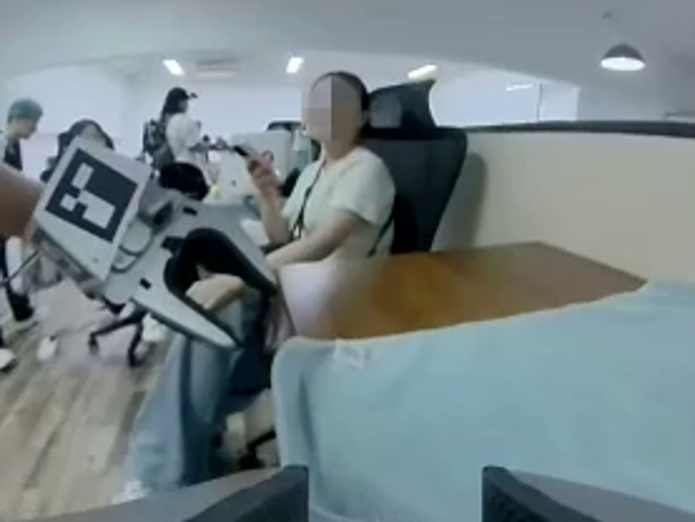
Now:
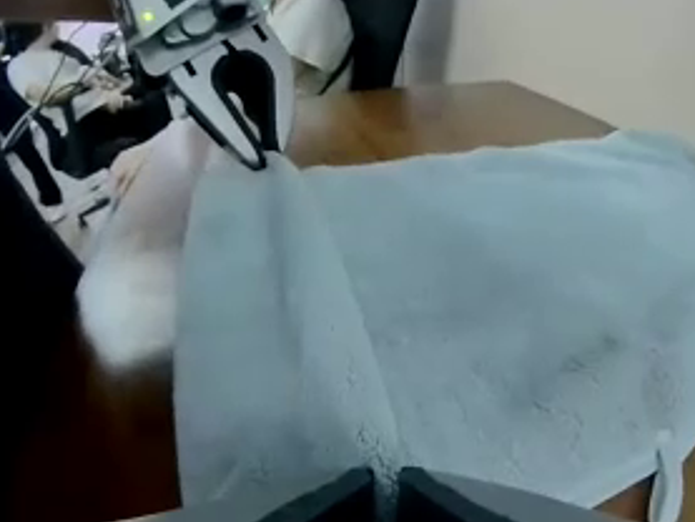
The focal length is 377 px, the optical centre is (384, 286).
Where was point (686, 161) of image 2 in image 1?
out of view
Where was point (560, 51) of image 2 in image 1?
[586, 218]
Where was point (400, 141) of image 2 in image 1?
[499, 298]
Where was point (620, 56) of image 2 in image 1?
[638, 223]
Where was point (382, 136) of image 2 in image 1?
[481, 293]
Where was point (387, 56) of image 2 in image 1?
[425, 220]
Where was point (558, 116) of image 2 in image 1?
[589, 273]
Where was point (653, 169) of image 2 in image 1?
[681, 308]
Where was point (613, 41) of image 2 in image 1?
[631, 211]
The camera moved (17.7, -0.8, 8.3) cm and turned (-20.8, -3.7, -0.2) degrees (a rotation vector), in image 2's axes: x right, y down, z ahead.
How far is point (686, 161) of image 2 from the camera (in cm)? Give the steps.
Match in image 1: out of view, so can't triangulate
Depth: about 34.1 cm
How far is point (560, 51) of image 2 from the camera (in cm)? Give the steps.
Match in image 1: (586, 218)
Lens distortion: too large to triangulate
Depth: about 49.8 cm
